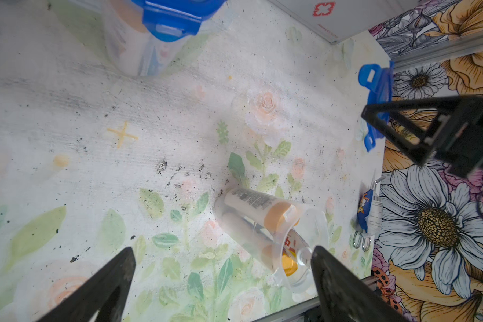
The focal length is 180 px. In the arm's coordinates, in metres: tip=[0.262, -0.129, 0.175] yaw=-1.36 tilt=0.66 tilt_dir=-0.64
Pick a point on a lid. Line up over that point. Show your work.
Lid: pixel (172, 19)
Where the gripper would land: (161, 190)
Error right in the image ≈ -0.017 m, after correcting for the viewing angle (in raw pixels, the point is right of the landing spot)
Error up in the image ≈ 0.124 m
Image right, in the arm's axes = (cos(yaw), sin(yaw)) = (cos(-1.36), sin(-1.36)) = (0.209, -0.978)
Image up, in the arm's axes = (-sin(yaw), cos(yaw)) = (0.978, 0.209)
Move = error right × image right + error up × image up = -0.017 × (0.209, -0.978) + 0.124 × (0.978, 0.209) = (0.118, 0.043) m
Goal = tip + move = (0.262, -0.129) + (0.118, 0.043) = (0.380, -0.086) m
Distance to move = √(0.118² + 0.043²) = 0.126 m
Lined up before the move (within 0.02 m)? 0.126 ≥ 0.02, so no
